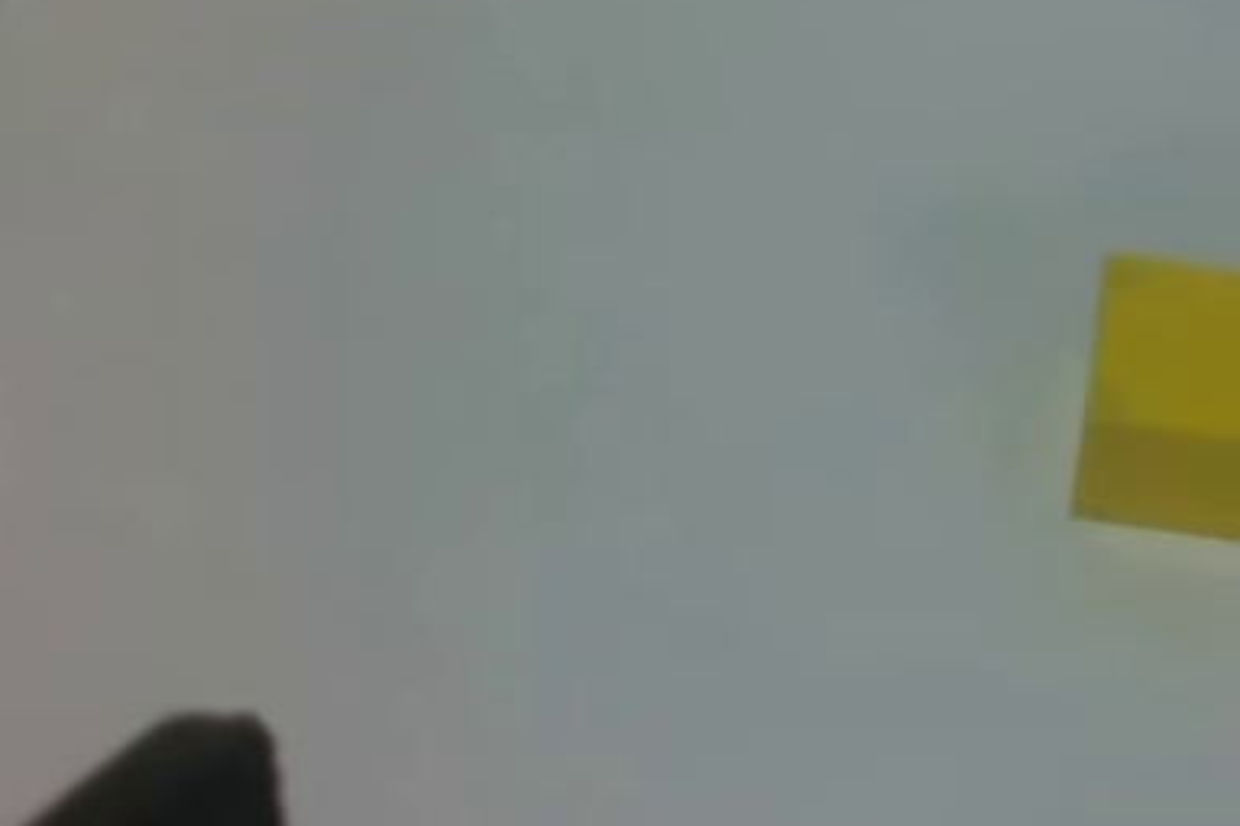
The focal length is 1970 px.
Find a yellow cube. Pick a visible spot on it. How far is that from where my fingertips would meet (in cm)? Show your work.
Where the fingertips would meet: pixel (925, 782), depth ~ 12.0 cm
Yellow cube: pixel (1189, 442), depth ~ 37.8 cm
Forward = object depth - fingertip depth = 37.8 - 12.0 = 25.8 cm
Right of the fingertips ~ 5.6 cm
Down from the fingertips ~ -0.1 cm
Straight-line distance = sqrt(forward**2 + right**2 + down**2) = sqrt(25.8**2 + 5.6**2 + (-0.1)**2) = 26.4 cm
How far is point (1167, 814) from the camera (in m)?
0.363
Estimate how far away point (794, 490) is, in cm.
40.4
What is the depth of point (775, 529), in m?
0.398
